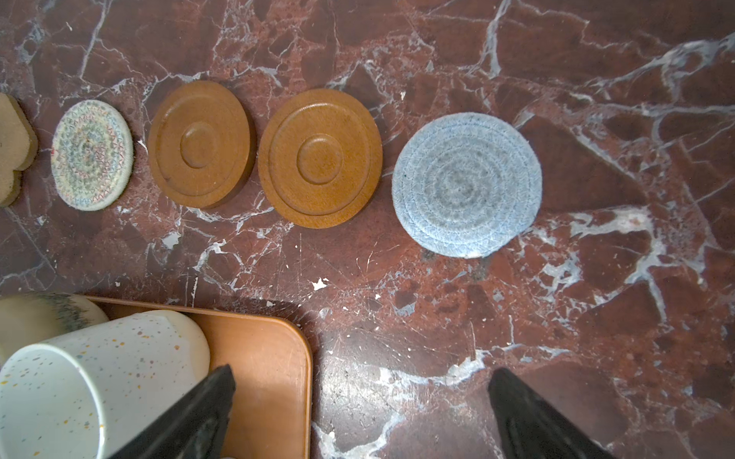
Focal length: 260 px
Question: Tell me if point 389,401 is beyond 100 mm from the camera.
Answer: yes

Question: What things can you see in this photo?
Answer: There are several round coasters, a speckled white cup, an orange-brown tray, and part of a tan object on a reddish marbled surface.

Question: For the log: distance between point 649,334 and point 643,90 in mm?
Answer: 161

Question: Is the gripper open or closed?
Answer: It is open.

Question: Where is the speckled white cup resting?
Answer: The speckled white cup is lying on its side in the orange-brown tray.

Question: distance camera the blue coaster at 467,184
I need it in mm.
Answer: 198

